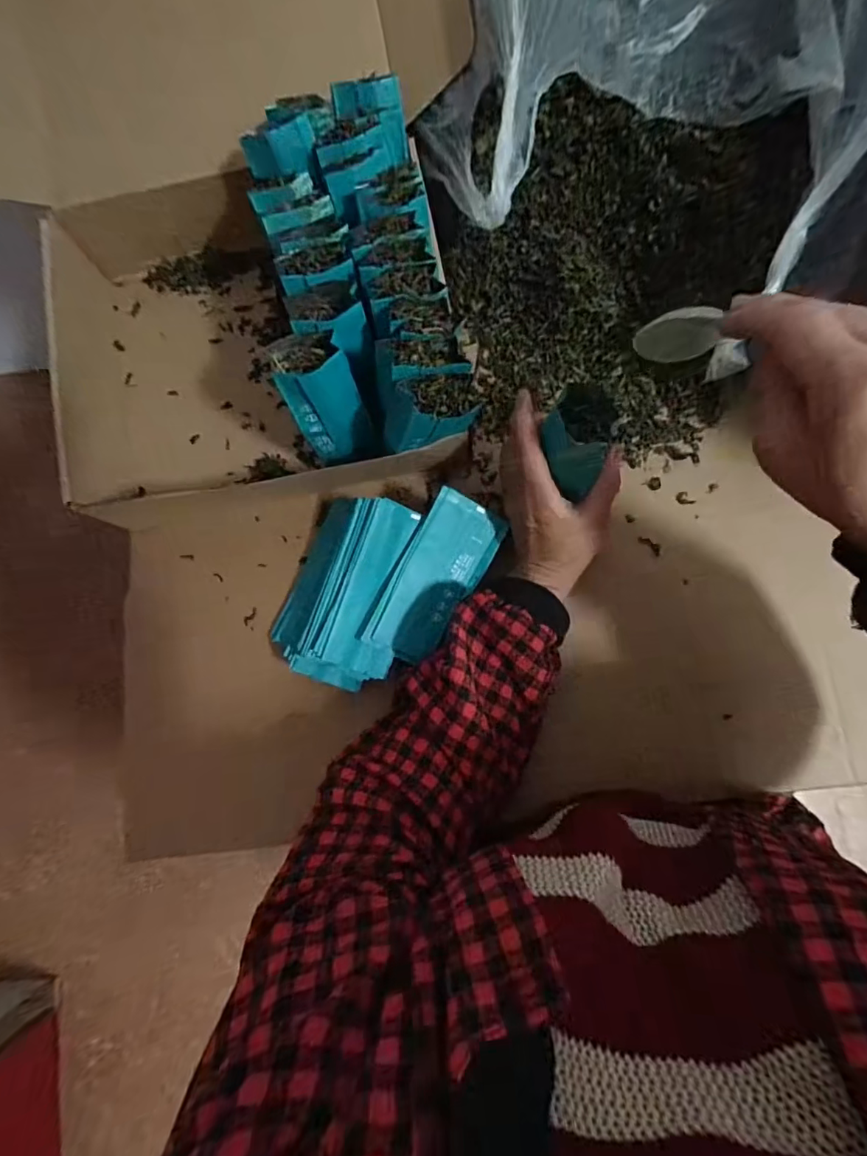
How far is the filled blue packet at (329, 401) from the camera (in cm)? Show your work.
Edges: (294, 335), (343, 463)
Actual size ≈ 10.6 cm
Size in the image = √((343 - 294)² + (463 - 335)²) = 137 px
Focal length ≈ 500 px
Depth = focal length · actual size / size in the image = 500 · 10.6 / 137 = 38.7 cm
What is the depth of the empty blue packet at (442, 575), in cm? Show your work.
Edges: (483, 507), (394, 658)
Actual size ≈ 14.4 cm
Size in the image = √((483 - 394)² + (658 - 507)²) = 175 px
Depth = focal length · actual size / size in the image = 500 · 14.4 / 175 = 41.1 cm
